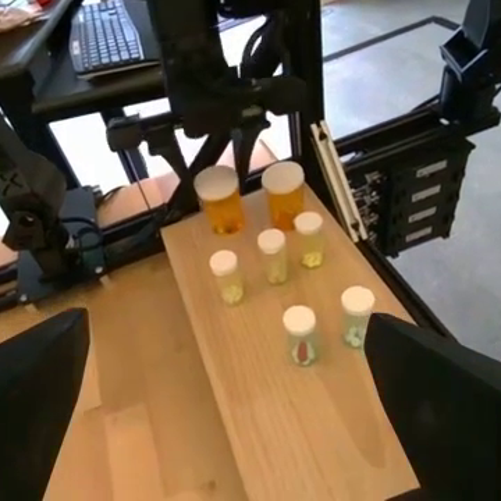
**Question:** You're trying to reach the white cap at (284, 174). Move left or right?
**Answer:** Right.

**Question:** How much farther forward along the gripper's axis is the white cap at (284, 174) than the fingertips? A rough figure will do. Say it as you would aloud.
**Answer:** Forty centimetres.

